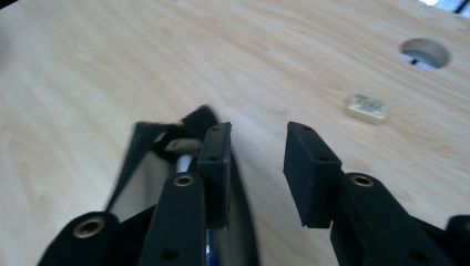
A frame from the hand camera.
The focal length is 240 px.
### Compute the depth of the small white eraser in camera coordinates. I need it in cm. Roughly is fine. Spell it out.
Twenty-three centimetres.

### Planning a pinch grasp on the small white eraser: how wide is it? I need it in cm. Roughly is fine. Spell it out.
Two centimetres.

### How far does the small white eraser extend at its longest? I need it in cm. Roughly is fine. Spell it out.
Three centimetres.

